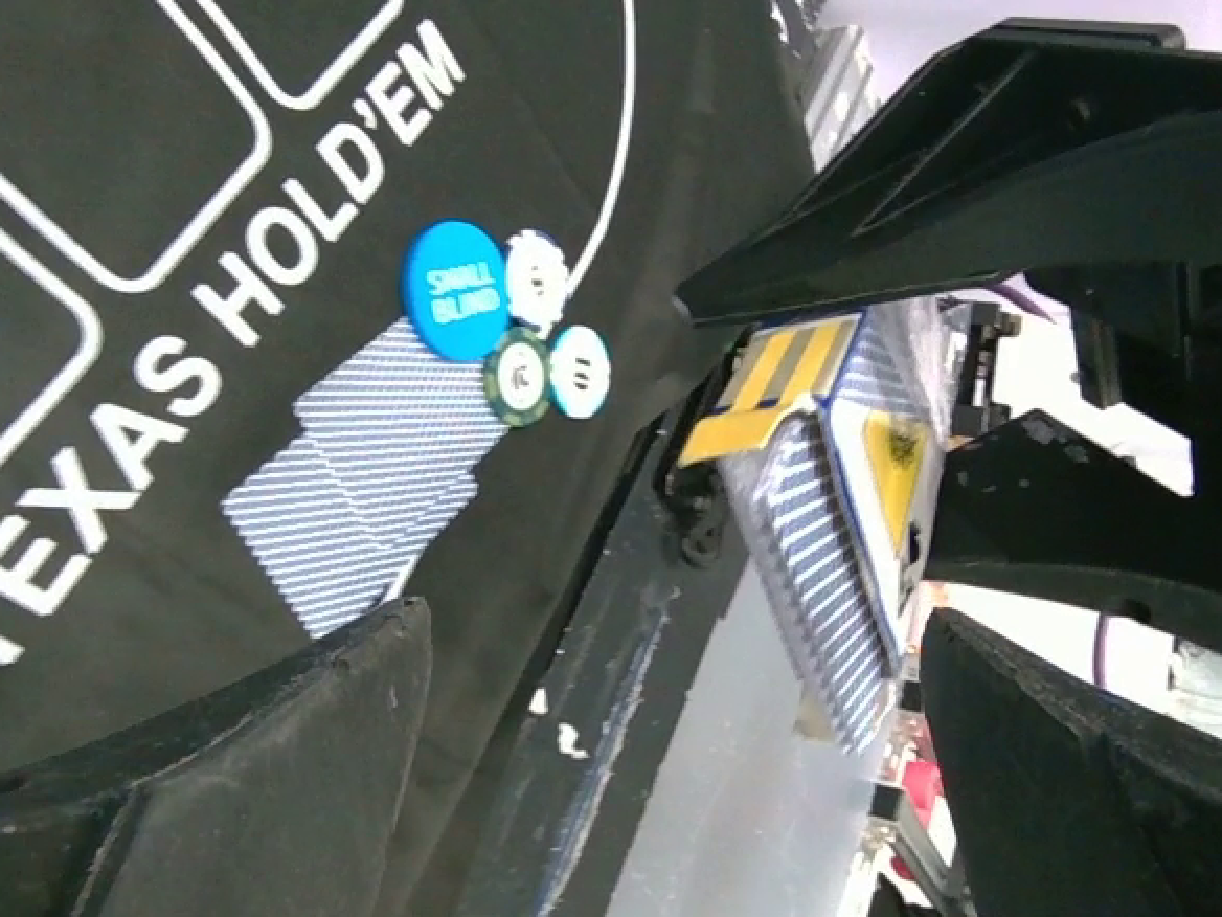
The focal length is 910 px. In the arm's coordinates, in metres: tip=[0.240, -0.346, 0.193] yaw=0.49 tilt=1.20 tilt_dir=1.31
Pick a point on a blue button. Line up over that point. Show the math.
Blue button: pixel (457, 308)
Going straight down, the gripper lands at: (100, 536)
Error right in the image ≈ 0.124 m
Error up in the image ≈ 0.067 m
Image right, in the arm's axes = (cos(yaw), sin(yaw)) = (cos(0.49), sin(0.49)) = (0.882, 0.471)
Image up, in the arm's axes = (-sin(yaw), cos(yaw)) = (-0.471, 0.882)
Move = error right · image right + error up · image up = 0.124 · (0.882, 0.471) + 0.067 · (-0.471, 0.882) = (0.078, 0.117) m
Goal = tip + move = (0.240, -0.346) + (0.078, 0.117) = (0.318, -0.229) m
Distance to move = √(0.078² + 0.117²) = 0.141 m
Already lined up (within 0.02 m)? 0.141 ≥ 0.02, so no
